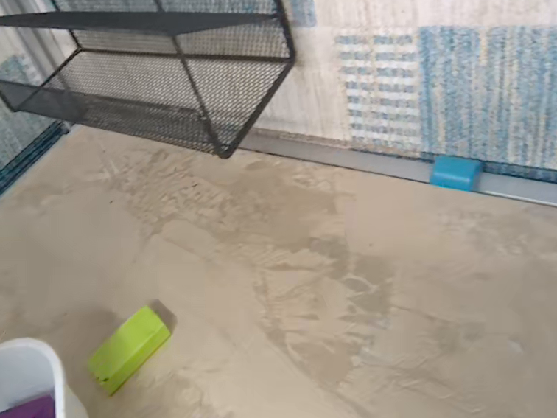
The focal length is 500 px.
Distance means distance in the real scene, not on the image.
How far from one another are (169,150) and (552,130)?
1.176ft

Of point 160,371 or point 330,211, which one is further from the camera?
point 330,211

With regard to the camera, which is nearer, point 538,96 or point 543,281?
point 543,281

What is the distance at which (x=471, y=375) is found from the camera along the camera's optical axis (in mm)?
312

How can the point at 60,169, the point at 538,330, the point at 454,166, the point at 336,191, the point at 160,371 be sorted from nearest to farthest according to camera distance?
1. the point at 538,330
2. the point at 160,371
3. the point at 454,166
4. the point at 336,191
5. the point at 60,169

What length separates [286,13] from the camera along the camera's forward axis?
0.436m

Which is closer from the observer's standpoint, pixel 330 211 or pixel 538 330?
pixel 538 330

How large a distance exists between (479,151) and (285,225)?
16.7 centimetres

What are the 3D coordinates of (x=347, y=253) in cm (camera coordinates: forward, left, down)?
(39.2, -4.9, 3.1)

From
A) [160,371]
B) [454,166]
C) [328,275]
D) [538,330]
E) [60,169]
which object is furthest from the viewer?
[60,169]

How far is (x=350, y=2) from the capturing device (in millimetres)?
400

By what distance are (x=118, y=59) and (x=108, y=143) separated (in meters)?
0.098

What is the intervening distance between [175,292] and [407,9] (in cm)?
27.3

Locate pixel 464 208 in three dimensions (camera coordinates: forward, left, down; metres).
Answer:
(0.395, -0.134, -0.002)

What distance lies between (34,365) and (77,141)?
1.174ft

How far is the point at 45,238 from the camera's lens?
0.500 metres

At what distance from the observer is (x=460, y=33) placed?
37.6 cm

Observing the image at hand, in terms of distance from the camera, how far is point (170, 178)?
0.513 m

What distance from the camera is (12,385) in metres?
0.338

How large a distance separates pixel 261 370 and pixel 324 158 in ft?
0.684

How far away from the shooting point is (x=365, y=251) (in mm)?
389

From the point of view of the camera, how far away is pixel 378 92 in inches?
17.47

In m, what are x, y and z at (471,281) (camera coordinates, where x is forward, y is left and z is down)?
(0.353, -0.124, 0.043)
